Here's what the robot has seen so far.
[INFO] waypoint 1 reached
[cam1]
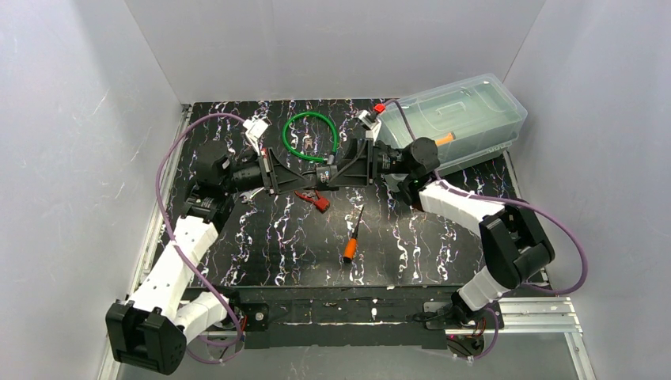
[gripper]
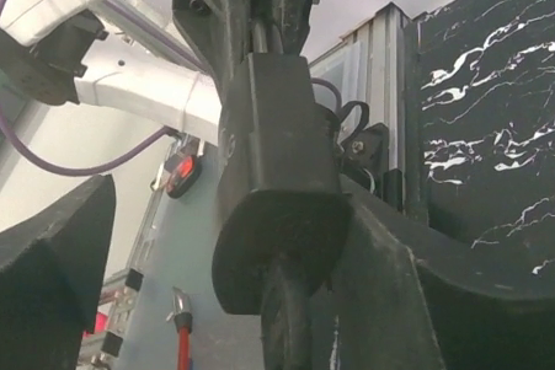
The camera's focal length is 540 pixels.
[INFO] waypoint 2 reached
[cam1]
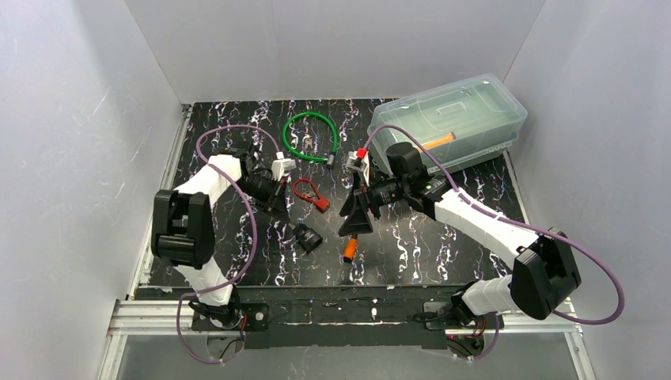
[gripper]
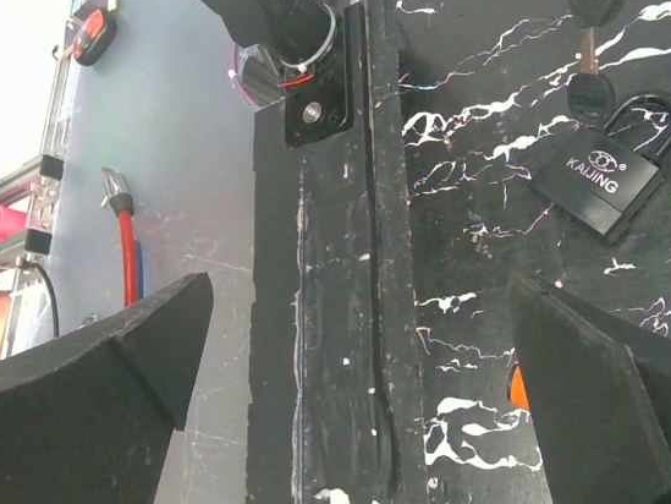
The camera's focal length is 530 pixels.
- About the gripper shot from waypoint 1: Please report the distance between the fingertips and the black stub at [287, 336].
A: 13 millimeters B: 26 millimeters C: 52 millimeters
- C
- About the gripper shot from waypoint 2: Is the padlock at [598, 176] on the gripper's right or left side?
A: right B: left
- A
